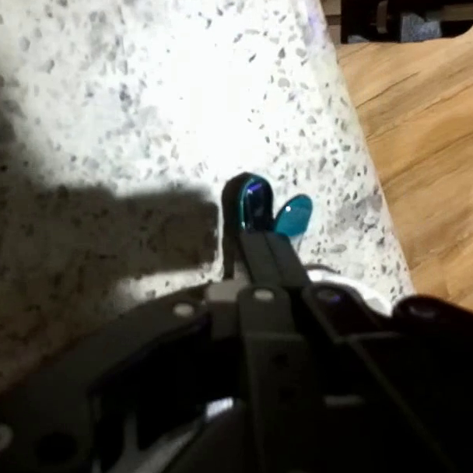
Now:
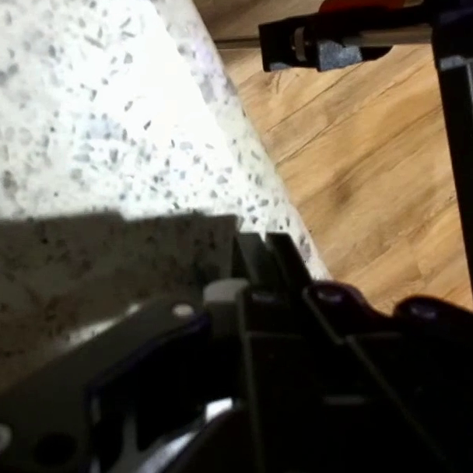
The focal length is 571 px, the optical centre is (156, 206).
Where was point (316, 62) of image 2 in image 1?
[397, 34]
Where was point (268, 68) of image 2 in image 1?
[345, 41]
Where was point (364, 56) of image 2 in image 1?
[444, 31]
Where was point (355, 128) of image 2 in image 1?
[396, 141]
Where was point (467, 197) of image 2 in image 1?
out of view
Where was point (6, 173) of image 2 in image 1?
[123, 86]
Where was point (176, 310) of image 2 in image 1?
on the gripper
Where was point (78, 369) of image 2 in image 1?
on the gripper
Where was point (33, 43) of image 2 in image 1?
out of view
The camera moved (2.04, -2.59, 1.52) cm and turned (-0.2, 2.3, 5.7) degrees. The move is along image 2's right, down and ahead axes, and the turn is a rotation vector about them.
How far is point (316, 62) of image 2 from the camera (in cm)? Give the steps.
Same point in image 1: (397, 34)
Lens distortion: small
Without the rotation = (397, 34) rotated by (0.2, -2.3, -5.7) degrees = (353, 13)
Disparity in y = 13 − 62 = -49 px
Pixels from centre = 13 − 206 = -193 px
Depth = (focal length × move down − pixels from centre × move ahead) / disparity = (571 × (-2.59) − (-193) × 1.52) / (-49) = (-1478.89 − (-293.36)) / (-49) = -1185.53 / (-49) = 24.2 cm
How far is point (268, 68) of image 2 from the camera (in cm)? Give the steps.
Same point in image 1: (345, 41)
Lens distortion: small
Without the rotation = (345, 41) rotated by (0.2, -2.3, -5.7) degrees = (303, 24)
Disparity in y = 24 − 68 = -44 px
Pixels from centre = 24 − 206 = -182 px
Depth = (focal length × move down − pixels from centre × move ahead) / disparity = (571 × (-2.59) − (-182) × 1.52) / (-44) = (-1478.89 − (-276.64)) / (-44) = -1202.25 / (-44) = 27.3 cm
